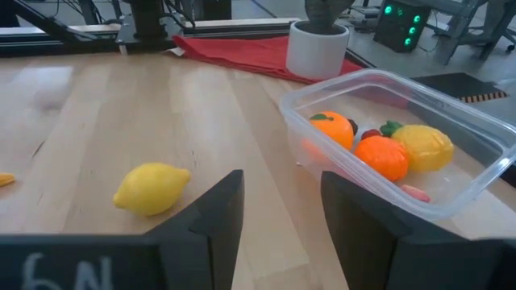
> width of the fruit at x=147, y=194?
48 millimetres.
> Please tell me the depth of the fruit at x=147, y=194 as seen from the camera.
209 millimetres.
